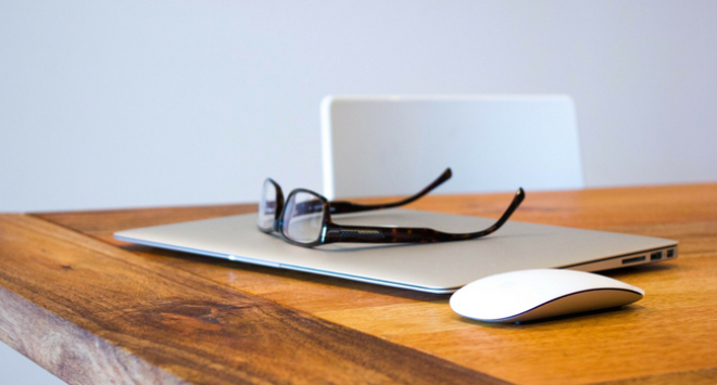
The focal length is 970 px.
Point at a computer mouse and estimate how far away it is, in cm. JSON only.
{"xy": [541, 295], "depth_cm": 48.3}
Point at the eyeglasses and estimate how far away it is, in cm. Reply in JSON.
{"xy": [323, 231], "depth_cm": 62.1}
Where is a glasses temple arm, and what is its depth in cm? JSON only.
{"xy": [415, 231], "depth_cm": 63.2}
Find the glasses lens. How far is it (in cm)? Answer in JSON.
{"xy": [303, 217], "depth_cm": 64.8}
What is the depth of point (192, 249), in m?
0.66
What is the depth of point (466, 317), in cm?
49.7
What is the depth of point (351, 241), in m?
0.62
